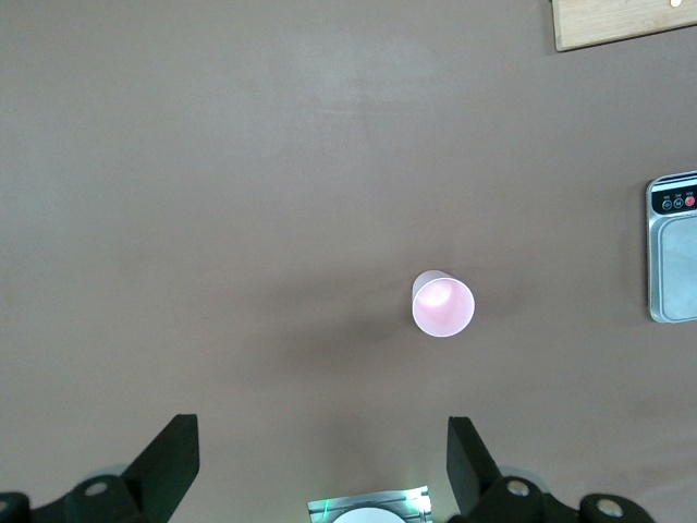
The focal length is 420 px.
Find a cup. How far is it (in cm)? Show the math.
Position in the image: (441, 300)
Edge pixels: (413, 303), (474, 303)
Span in the image = 474 - 413 = 61 px
Actual span ≈ 8.3 cm
Distance = focal length · actual span / span in the image = 420 · 8.3 / 61 = 57.1 cm
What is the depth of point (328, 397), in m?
0.63
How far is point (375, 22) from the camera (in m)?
0.52
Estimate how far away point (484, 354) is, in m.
0.61
